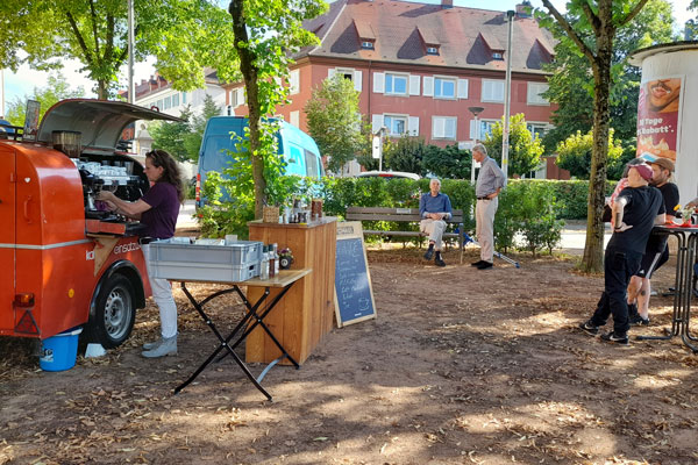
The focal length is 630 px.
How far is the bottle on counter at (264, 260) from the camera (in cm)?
471.9
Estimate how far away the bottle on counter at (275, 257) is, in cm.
491.0
